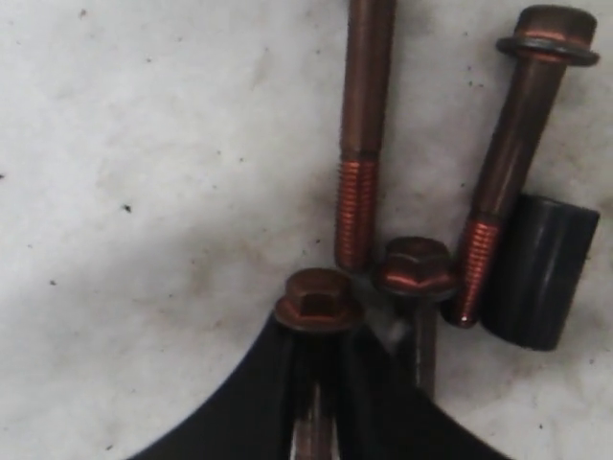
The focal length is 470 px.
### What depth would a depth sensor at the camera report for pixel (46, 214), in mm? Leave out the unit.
110

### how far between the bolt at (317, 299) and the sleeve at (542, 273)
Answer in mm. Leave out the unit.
50

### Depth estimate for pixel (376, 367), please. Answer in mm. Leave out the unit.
87

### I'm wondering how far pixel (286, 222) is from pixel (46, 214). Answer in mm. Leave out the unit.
55

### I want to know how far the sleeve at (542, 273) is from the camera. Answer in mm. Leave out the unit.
104

